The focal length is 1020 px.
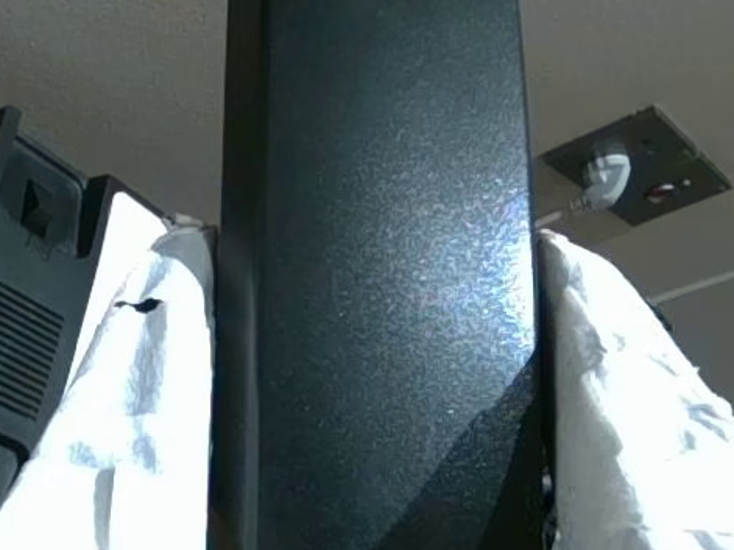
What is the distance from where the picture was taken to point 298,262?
0.105 meters

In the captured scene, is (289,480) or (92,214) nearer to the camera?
(289,480)

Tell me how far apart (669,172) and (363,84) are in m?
0.747

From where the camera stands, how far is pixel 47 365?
1.404ft

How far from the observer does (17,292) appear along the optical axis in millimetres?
424

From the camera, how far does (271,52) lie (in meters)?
0.111

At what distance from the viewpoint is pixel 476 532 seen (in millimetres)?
100

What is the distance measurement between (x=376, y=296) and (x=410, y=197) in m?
0.012

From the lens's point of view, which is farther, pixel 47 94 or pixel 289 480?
pixel 47 94

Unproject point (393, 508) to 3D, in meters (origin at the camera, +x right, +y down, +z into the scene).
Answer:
(0.002, 0.023, 0.099)

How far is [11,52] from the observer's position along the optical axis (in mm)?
550

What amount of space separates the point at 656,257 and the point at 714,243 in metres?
0.052

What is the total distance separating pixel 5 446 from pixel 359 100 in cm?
34.7

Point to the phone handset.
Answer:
(370, 204)

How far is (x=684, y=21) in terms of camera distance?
63.1 cm

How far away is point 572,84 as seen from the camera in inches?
26.82

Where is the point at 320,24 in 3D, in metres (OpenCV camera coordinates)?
(-0.005, -0.028, 0.113)

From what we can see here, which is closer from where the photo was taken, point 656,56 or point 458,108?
point 458,108
